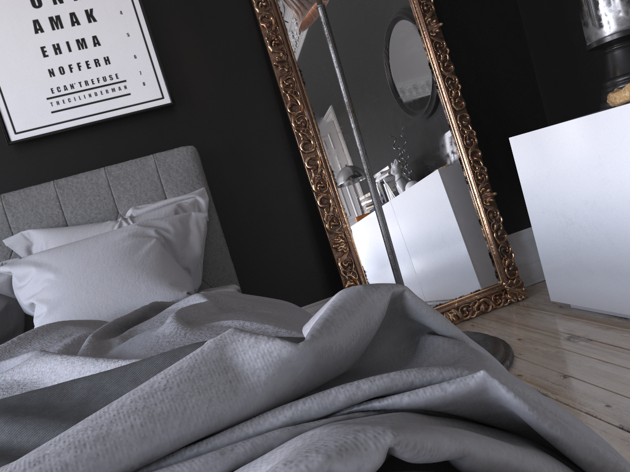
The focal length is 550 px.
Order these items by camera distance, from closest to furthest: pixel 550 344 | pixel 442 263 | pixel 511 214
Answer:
1. pixel 550 344
2. pixel 442 263
3. pixel 511 214

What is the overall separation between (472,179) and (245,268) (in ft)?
4.36

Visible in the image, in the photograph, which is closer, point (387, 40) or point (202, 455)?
point (202, 455)

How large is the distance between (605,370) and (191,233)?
5.53 feet

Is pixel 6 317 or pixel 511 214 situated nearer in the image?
pixel 6 317

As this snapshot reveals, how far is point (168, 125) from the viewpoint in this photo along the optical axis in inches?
109

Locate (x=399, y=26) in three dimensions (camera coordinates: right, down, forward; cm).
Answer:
(46, -120, 298)

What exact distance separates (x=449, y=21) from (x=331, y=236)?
4.77 ft

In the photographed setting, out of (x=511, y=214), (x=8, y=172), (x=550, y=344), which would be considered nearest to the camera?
(x=550, y=344)

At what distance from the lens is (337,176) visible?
2.85 meters

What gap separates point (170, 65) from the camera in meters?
2.76

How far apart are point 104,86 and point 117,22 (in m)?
0.32

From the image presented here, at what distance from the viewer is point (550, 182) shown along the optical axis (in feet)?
8.06

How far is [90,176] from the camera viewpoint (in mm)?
2538

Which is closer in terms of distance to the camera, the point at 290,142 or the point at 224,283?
the point at 224,283

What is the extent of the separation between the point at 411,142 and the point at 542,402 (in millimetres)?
2470

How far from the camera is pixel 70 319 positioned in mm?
1907

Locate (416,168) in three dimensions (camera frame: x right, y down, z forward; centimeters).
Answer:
(55, -42, 295)

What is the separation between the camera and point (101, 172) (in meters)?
2.55

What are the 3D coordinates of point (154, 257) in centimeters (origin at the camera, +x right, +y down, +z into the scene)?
(-62, 4, 209)

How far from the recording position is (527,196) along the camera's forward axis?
8.68ft

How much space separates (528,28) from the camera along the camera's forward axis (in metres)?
3.22

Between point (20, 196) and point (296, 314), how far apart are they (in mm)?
1526
